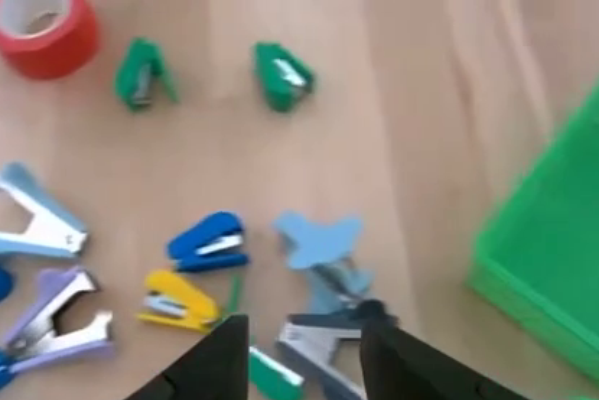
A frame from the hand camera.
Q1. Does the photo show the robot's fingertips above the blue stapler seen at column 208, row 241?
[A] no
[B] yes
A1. A

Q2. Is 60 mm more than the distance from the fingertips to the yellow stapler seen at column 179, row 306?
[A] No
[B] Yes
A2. A

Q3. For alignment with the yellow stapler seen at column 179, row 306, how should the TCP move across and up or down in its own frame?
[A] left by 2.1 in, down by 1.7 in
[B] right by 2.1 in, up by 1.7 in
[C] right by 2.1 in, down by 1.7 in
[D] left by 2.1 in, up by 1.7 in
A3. A

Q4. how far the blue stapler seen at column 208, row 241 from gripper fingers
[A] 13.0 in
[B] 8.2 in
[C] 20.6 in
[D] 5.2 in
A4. D

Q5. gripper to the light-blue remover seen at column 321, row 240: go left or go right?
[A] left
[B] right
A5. B

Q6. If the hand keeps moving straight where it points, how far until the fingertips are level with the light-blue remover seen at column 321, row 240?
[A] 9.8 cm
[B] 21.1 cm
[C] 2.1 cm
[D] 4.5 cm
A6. A

